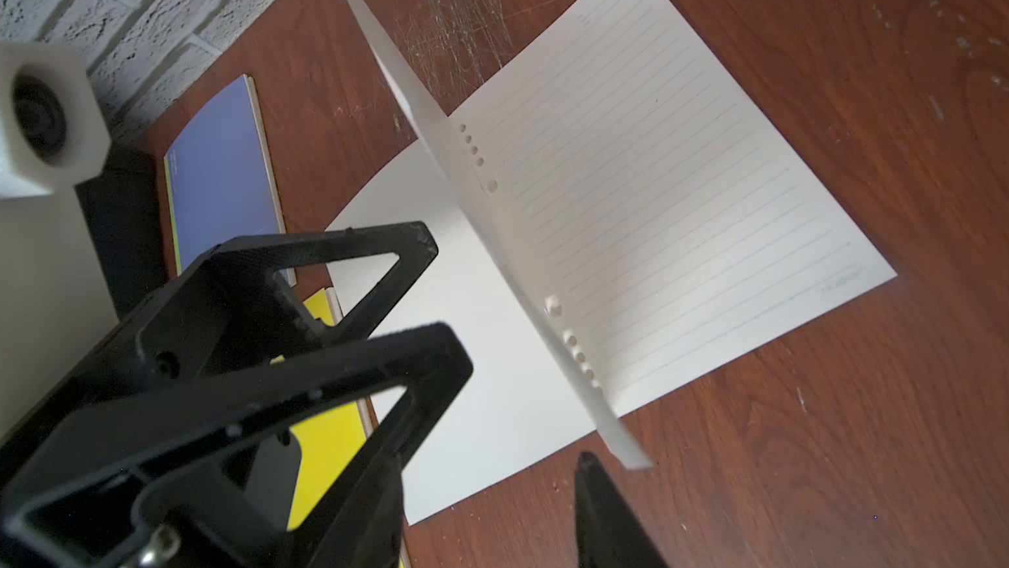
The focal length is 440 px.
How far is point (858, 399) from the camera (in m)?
0.194
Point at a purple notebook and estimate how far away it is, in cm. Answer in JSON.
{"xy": [220, 177], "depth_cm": 42.1}
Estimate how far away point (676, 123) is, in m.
0.245
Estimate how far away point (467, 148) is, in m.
0.305
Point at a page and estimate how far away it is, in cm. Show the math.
Pixel: (697, 245)
Edges: (518, 55), (759, 345)
Size in the image = √((759 - 518)² + (345 - 55)²) = 377 px
True size ≈ 21.4 cm
Depth = focal length × true size / size in the image = 440 × 21.4 / 377 = 25.0 cm
